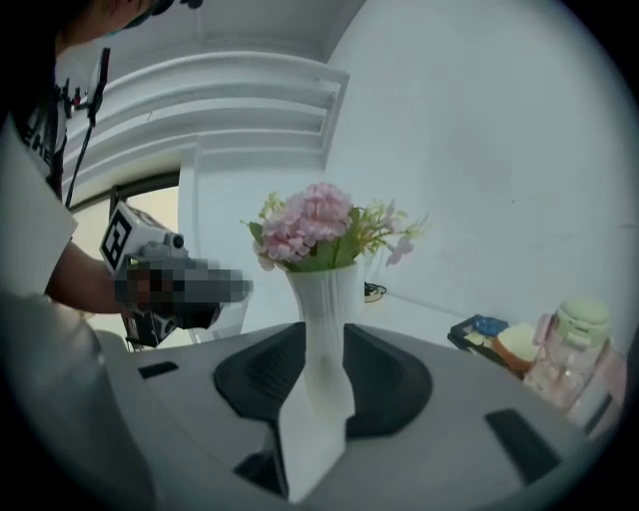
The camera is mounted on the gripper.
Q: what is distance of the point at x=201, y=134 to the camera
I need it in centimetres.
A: 74.7 centimetres
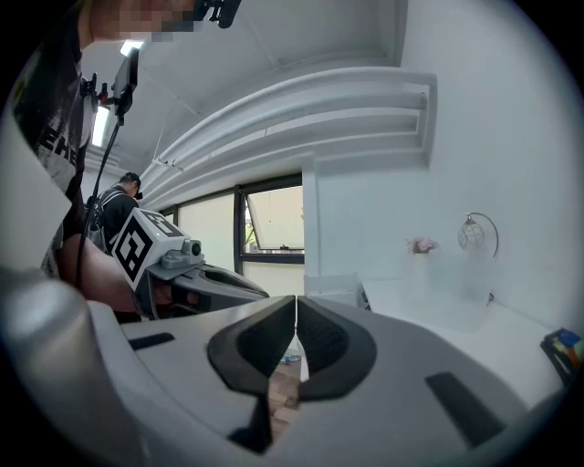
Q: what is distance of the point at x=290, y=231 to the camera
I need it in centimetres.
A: 141.9 centimetres
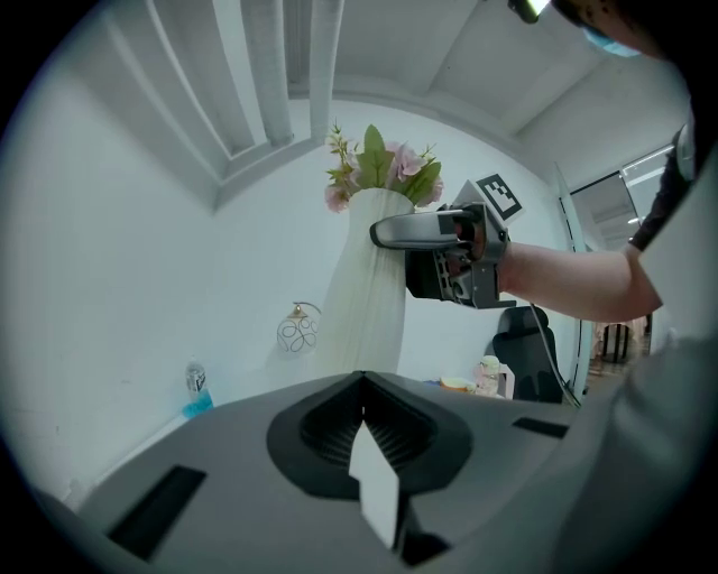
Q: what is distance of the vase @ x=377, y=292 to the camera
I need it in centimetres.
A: 14.7 centimetres
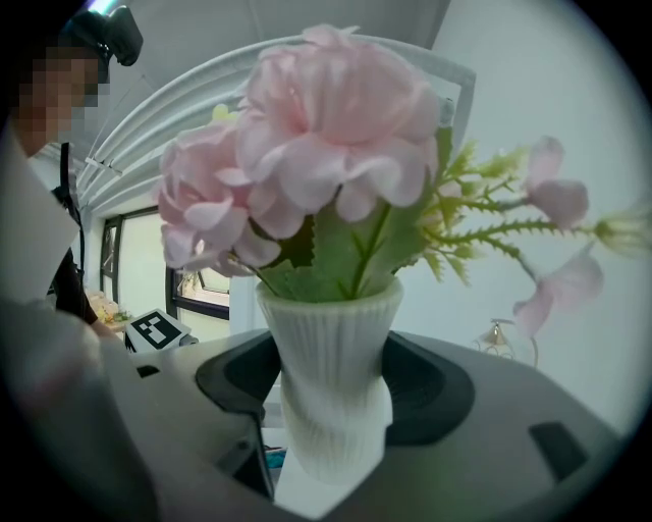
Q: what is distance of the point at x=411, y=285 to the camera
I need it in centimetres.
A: 69.6 centimetres
